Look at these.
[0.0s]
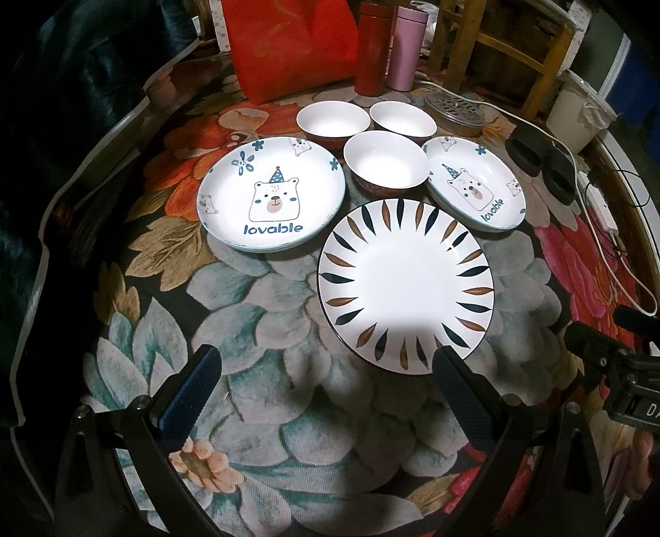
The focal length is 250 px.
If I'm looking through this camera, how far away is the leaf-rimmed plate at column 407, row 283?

~275 mm

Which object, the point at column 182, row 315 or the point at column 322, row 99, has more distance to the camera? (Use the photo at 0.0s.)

The point at column 322, row 99

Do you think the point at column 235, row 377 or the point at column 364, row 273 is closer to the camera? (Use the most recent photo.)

The point at column 235, row 377

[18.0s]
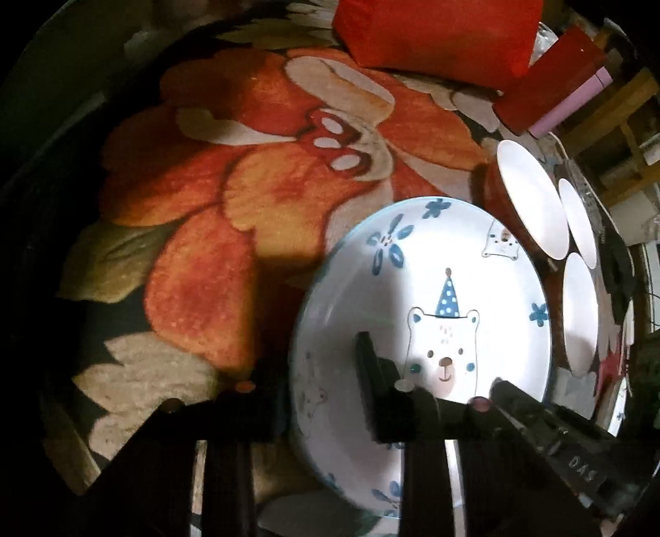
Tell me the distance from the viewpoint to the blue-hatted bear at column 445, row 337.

~142 mm

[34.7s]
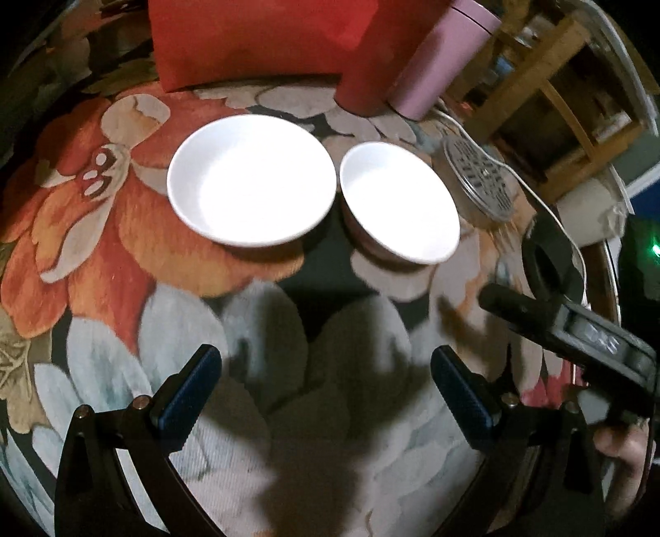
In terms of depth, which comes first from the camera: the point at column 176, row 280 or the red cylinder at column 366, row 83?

The point at column 176, row 280

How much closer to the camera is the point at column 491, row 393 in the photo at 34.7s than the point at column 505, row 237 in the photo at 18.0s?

71 mm

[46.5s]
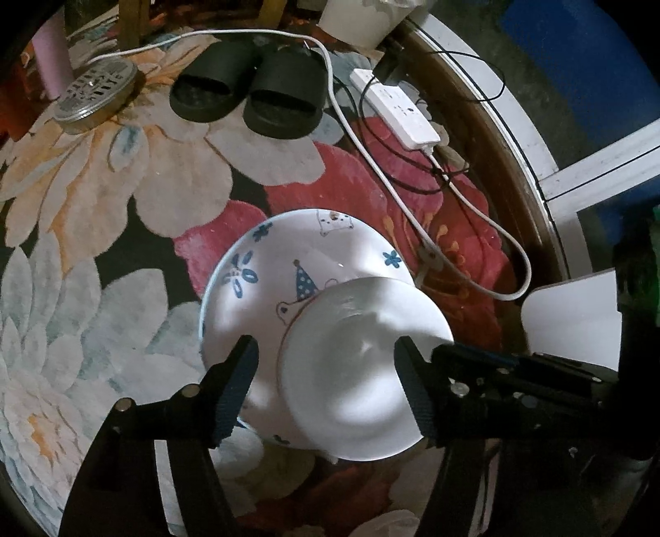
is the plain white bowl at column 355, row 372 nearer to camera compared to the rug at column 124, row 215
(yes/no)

Yes

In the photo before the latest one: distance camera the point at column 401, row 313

~203 mm

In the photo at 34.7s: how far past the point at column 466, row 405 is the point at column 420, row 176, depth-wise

~133 mm

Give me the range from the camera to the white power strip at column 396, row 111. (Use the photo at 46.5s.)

~330 mm

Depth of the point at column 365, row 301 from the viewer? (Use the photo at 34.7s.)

~195 mm

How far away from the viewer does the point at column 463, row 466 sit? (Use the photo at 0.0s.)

~195 mm

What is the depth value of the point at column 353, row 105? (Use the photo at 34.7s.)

~261 mm

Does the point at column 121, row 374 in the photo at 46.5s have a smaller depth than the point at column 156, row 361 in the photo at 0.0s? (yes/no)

Yes

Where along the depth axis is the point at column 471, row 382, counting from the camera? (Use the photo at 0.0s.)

~76 mm

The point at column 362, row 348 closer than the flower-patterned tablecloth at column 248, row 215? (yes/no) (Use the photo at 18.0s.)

Yes

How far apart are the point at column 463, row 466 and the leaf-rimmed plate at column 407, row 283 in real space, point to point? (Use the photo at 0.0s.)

~230 mm

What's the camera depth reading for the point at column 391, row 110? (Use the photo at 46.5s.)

~327 mm

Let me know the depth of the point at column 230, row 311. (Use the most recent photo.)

~170 mm

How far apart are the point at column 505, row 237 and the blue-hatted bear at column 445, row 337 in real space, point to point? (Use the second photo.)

~79 mm

